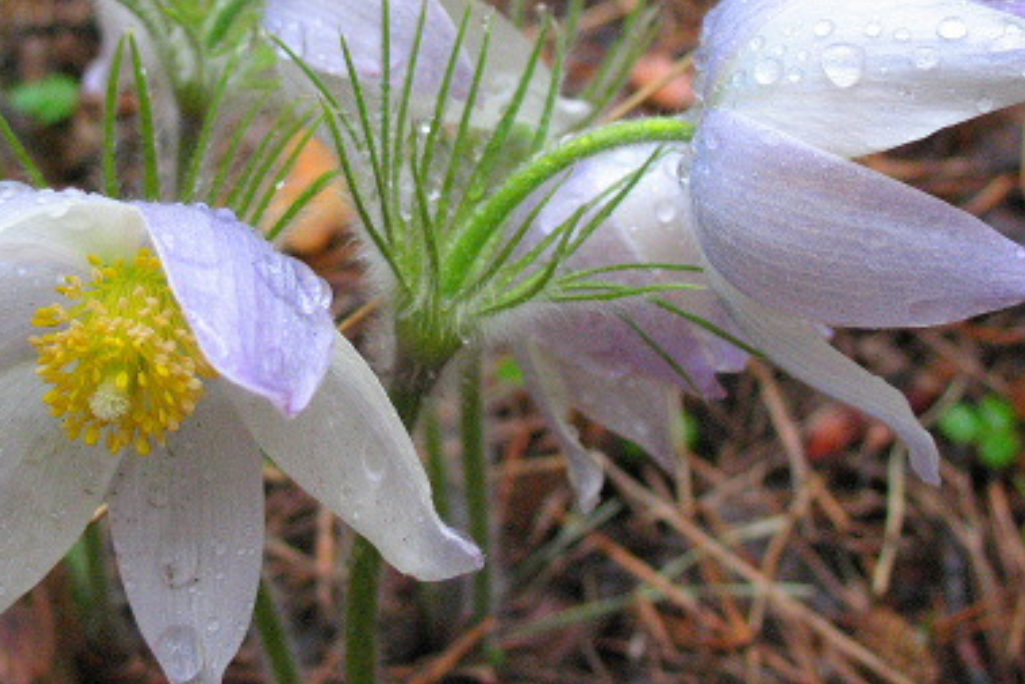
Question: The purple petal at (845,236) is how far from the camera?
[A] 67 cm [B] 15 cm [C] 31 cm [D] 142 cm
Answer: B

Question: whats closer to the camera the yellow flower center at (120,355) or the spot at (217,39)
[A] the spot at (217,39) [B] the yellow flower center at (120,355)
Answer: B

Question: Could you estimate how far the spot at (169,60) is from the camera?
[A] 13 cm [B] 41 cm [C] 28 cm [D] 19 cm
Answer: D

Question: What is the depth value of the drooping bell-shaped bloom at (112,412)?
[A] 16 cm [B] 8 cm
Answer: A

